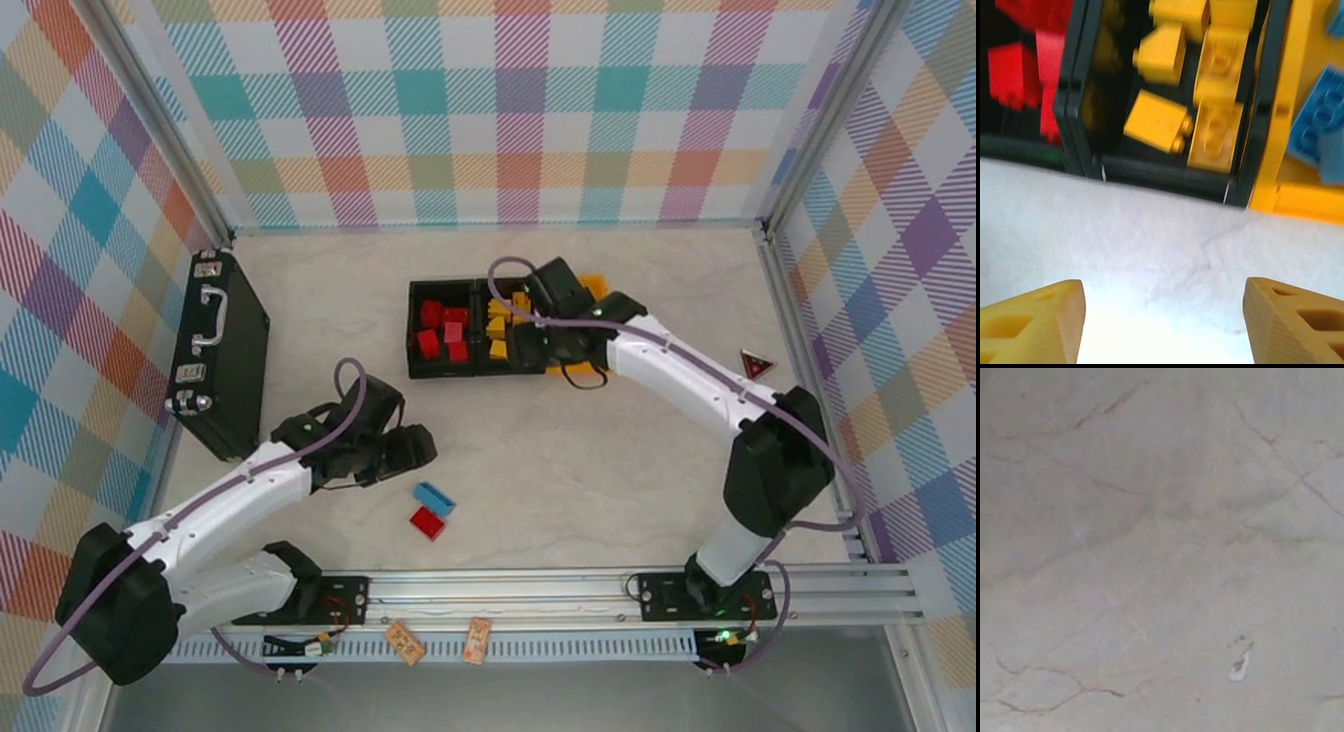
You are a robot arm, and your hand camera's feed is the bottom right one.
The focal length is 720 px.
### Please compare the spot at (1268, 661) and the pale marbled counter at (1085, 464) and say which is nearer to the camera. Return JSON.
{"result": "pale marbled counter at (1085, 464)"}

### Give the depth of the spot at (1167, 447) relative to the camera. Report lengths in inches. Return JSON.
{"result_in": 7.1}

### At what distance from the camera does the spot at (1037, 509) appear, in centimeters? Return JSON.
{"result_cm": 16.2}

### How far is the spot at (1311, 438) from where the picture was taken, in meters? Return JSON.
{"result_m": 0.204}

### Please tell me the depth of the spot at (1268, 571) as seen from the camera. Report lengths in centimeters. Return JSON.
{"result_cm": 20.3}

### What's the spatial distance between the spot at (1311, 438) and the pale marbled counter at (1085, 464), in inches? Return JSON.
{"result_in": 2.7}

